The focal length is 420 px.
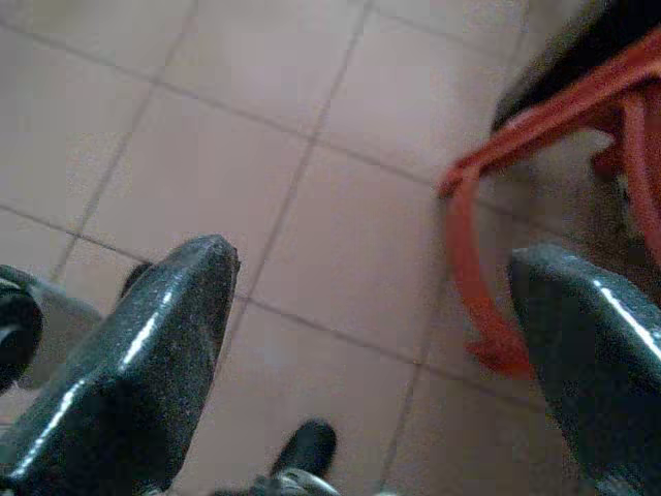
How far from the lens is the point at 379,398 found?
0.657 meters

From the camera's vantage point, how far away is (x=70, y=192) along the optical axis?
679 millimetres

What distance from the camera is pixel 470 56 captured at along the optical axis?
2.718 feet

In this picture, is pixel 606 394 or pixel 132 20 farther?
pixel 132 20

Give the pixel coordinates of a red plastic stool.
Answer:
[464, 219]

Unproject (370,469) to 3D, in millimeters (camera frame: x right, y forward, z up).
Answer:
(57, 633, -343)

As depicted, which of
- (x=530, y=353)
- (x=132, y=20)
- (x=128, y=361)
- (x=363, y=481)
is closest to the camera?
(x=128, y=361)

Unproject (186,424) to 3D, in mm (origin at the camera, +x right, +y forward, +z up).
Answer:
(-25, 73, -32)

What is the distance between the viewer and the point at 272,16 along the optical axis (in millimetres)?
793

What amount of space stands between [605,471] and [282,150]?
70.8cm

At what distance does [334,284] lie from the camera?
27.25 inches

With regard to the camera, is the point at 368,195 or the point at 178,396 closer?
the point at 178,396

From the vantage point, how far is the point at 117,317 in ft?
0.212

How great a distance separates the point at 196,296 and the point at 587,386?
7.0cm

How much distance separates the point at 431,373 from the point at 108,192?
23.64 inches

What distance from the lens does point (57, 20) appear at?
773 millimetres

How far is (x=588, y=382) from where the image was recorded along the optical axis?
0.071m

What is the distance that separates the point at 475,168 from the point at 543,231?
0.254m
